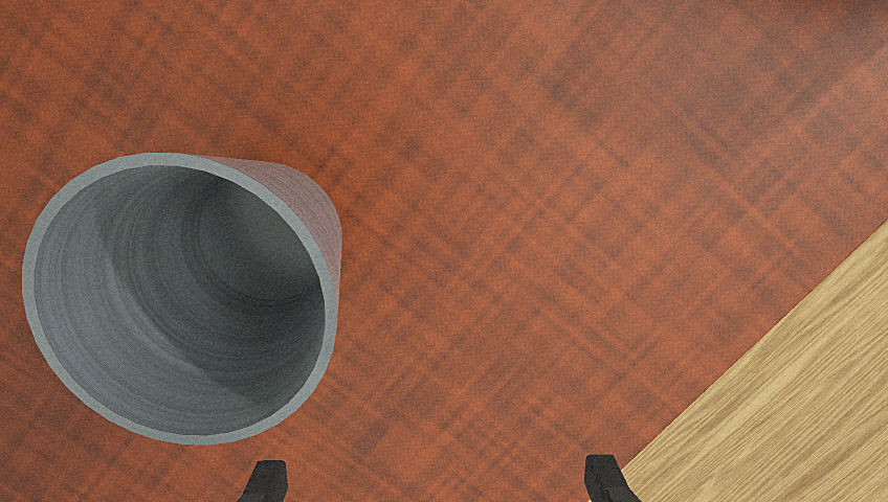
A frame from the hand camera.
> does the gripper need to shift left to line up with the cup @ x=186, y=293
yes
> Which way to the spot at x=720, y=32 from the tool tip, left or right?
right
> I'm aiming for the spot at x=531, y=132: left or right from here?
right
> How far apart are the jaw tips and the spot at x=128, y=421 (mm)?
88 mm
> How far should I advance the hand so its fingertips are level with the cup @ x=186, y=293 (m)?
0.084 m
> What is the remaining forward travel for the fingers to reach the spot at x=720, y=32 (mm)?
102 mm
